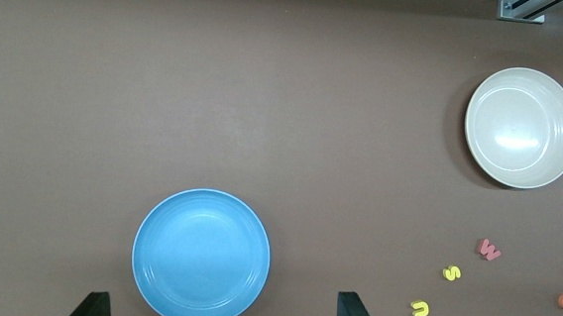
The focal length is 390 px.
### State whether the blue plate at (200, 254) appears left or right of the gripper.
Left, as far as I can tell.

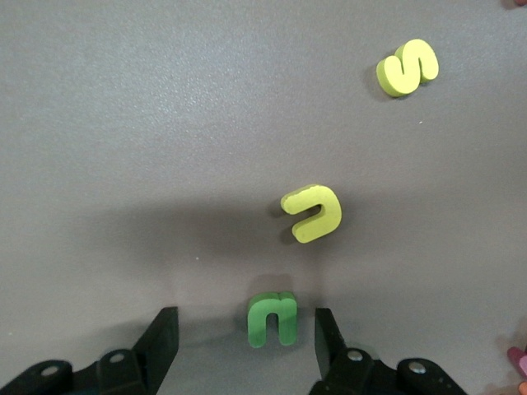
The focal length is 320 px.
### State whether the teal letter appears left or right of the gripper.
Right, as far as I can tell.

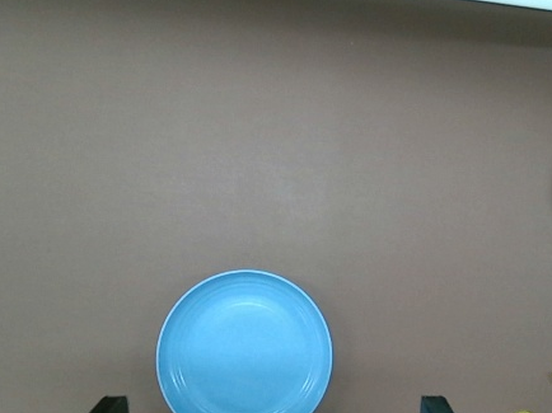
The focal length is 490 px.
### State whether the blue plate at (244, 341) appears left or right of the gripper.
Left, as far as I can tell.

